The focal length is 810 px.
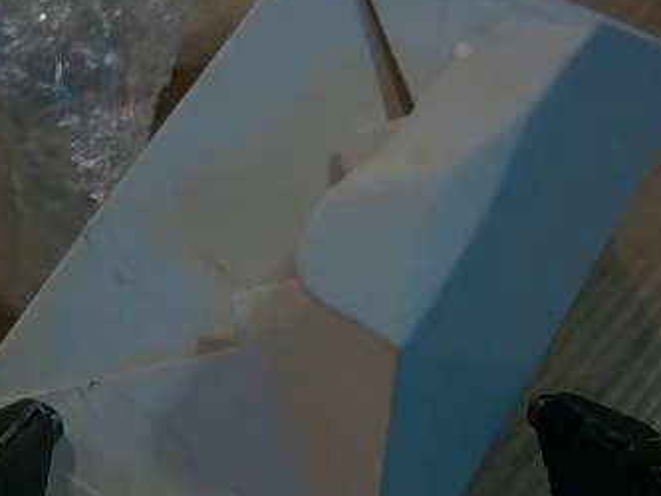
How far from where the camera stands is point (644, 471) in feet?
0.277

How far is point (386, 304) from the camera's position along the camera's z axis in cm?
9.2

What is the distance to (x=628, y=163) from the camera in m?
0.113

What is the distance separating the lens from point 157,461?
0.346ft

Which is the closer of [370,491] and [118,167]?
[370,491]

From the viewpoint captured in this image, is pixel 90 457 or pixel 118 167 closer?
pixel 90 457

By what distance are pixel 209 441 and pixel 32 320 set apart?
0.118 ft

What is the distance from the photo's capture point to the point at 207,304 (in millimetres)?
115

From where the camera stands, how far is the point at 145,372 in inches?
4.39

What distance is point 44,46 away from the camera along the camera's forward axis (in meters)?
0.157

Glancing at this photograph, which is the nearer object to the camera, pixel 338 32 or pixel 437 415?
pixel 437 415

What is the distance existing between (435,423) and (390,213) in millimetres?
25

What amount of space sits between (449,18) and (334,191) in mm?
37

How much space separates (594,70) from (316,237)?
0.041 m

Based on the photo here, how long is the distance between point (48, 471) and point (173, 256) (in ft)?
0.117

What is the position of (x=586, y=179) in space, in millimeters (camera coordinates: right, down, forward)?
(32, -8, 108)

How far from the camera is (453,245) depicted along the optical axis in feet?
0.309

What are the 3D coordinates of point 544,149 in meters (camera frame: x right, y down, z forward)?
(0.025, -0.012, 0.102)

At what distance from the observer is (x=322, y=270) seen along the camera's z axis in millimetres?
96

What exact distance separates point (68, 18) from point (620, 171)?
10.8 centimetres

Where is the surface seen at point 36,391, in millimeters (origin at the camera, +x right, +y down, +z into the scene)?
(-43, 21, 114)
